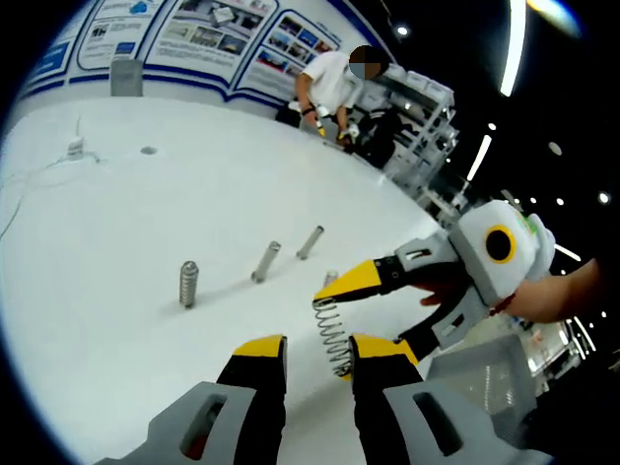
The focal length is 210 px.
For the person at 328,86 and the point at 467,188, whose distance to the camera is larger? the point at 467,188
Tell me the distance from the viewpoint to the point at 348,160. 1.210 m
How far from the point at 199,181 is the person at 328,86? 1.289 m
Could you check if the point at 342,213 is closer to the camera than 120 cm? yes
